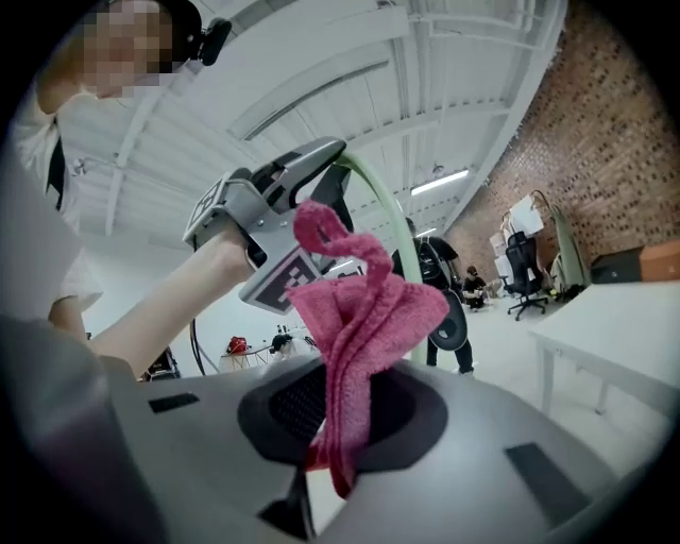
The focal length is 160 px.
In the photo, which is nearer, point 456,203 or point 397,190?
point 397,190

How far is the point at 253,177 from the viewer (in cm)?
12.3

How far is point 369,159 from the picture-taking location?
6.941 feet

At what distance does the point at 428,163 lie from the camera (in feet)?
7.876

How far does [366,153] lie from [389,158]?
0.452 m

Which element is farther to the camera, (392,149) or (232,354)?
(232,354)

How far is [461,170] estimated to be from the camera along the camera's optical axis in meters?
2.176

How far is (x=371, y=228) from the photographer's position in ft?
15.368

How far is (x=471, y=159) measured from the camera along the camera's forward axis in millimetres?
2366

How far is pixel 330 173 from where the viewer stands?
161 millimetres

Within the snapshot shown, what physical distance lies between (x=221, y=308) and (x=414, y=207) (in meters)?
5.269

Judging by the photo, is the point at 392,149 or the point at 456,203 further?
the point at 456,203

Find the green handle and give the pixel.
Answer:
(389, 207)

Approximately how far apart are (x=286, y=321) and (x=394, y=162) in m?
4.348

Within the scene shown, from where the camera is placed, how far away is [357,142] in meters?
1.677

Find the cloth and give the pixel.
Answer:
(357,318)

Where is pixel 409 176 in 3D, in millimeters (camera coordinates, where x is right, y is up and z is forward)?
(1276, 1887, 2727)

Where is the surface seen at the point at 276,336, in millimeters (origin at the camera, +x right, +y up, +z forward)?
(-860, -803, 1884)

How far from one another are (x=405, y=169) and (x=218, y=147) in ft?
9.297
